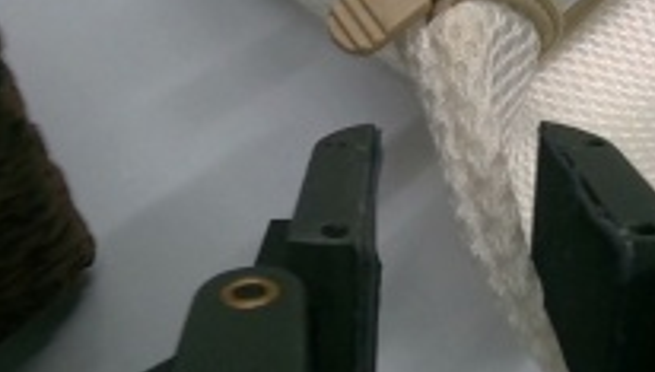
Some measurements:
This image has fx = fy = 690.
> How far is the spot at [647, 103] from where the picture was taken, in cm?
15.4 centimetres
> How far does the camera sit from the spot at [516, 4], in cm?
10.0 centimetres
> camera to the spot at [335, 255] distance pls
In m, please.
0.075 metres
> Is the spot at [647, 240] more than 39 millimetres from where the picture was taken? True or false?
true
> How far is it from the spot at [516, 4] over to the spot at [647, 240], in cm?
4.5 centimetres
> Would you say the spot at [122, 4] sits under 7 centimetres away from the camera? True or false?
false
